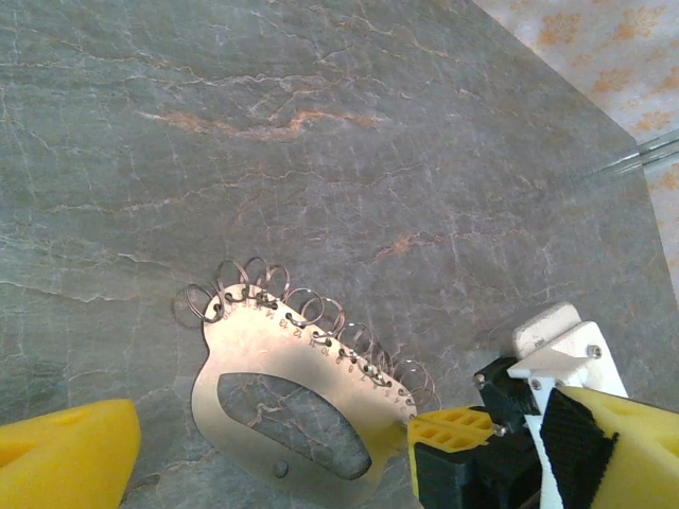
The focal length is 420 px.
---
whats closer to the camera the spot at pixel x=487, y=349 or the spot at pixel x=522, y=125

the spot at pixel x=487, y=349

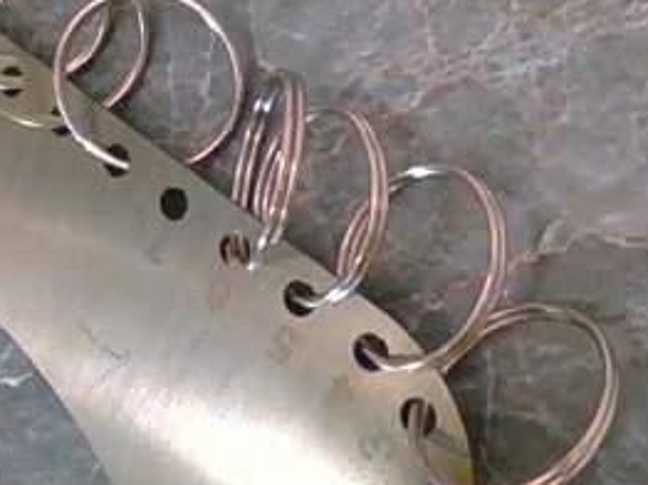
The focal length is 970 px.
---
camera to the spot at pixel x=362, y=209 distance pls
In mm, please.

112 millimetres

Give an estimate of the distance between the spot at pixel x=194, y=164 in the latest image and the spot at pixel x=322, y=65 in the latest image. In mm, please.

21 millimetres

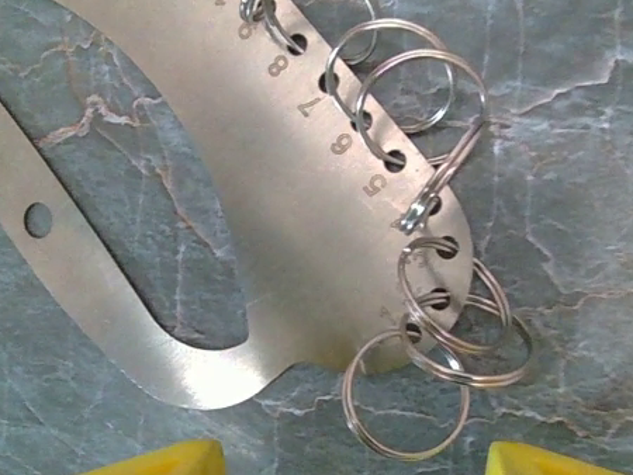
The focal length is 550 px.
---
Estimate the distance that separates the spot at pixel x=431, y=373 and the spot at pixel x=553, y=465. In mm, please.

29 millimetres

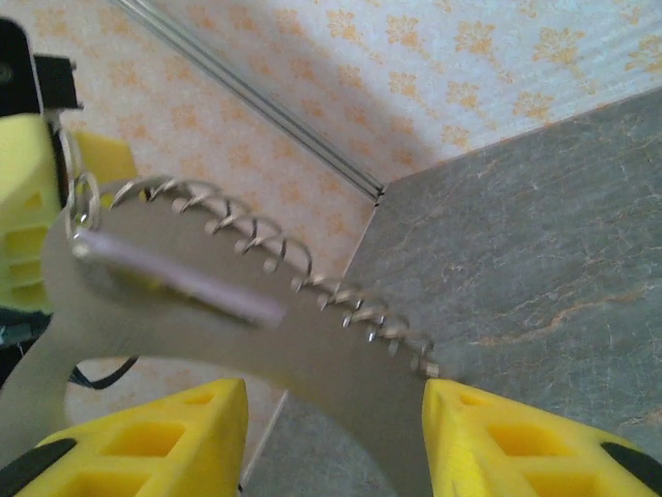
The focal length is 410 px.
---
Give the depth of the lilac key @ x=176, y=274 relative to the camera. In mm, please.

97 millimetres

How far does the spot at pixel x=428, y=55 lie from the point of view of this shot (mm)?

545 millimetres

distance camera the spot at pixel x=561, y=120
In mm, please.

530 millimetres

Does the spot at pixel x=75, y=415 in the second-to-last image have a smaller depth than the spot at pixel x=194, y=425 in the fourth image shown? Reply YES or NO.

NO

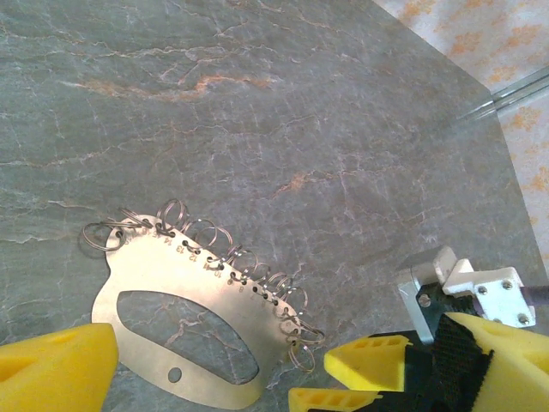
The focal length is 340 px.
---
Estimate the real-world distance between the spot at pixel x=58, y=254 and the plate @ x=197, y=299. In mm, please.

83 millimetres

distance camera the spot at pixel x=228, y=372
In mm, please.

214 millimetres

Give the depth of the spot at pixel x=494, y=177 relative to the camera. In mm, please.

580 millimetres

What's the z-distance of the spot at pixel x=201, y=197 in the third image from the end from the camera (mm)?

117 millimetres

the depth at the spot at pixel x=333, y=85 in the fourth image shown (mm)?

691 millimetres

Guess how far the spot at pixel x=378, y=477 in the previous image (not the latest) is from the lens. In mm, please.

449 millimetres

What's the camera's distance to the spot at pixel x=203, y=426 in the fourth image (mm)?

68 millimetres

